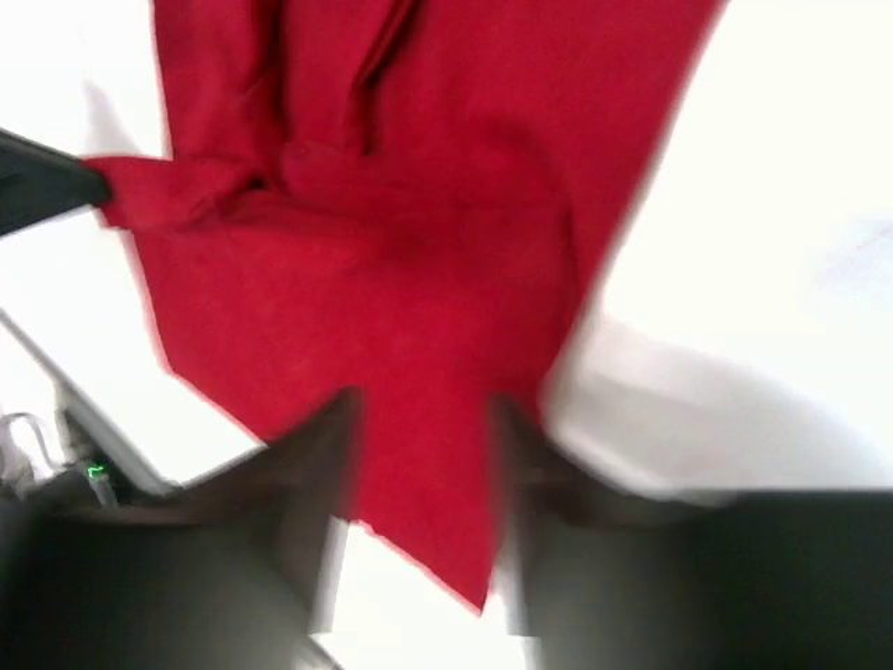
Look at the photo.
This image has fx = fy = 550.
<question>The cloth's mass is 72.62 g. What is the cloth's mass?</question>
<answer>The cloth's mass is 72.62 g.</answer>
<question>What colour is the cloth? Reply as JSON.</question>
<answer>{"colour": "red"}</answer>
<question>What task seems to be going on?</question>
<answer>Folding or straightening a cloth</answer>
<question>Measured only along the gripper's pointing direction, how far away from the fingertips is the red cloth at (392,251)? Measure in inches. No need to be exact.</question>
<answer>I'd say 3 inches.</answer>
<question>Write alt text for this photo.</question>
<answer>A wrinkled piece of fabric lies on a white surface, with a dark pointed tip touching its edge and blurry gripper fingers in the foreground.</answer>
